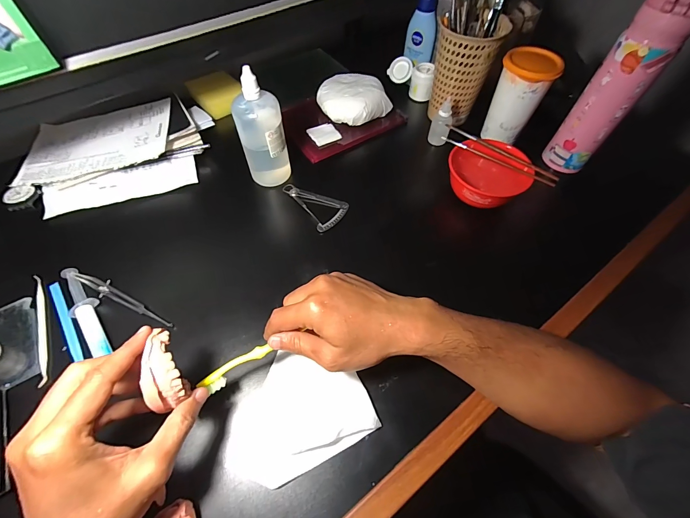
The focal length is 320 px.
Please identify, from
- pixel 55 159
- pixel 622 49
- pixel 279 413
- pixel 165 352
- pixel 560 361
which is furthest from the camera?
pixel 55 159

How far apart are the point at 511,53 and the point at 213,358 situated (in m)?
0.559

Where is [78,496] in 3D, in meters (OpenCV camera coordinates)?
(-0.163, 0.146, 0.194)

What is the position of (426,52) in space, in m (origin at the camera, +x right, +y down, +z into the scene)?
(0.147, -0.373, 0.572)

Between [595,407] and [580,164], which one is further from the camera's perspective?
[580,164]

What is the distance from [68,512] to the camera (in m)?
0.192

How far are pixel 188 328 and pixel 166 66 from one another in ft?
1.582

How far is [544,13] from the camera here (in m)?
0.926

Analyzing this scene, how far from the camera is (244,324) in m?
0.363

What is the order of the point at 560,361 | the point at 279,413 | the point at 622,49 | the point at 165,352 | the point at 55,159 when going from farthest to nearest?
the point at 55,159 → the point at 622,49 → the point at 279,413 → the point at 560,361 → the point at 165,352

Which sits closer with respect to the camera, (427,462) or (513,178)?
(427,462)

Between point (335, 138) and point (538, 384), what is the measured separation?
437mm

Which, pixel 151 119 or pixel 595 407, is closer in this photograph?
pixel 595 407

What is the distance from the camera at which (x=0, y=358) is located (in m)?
0.338

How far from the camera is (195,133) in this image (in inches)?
19.50

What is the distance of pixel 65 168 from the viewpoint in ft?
1.494

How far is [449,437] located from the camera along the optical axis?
30.1cm

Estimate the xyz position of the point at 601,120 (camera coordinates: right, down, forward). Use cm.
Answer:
(34.5, -18.7, 42.6)

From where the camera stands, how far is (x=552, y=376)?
274 millimetres

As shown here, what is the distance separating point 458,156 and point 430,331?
33.4 cm

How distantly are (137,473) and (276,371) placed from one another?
0.140m

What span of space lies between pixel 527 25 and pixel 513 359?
54.4cm

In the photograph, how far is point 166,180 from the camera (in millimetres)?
479
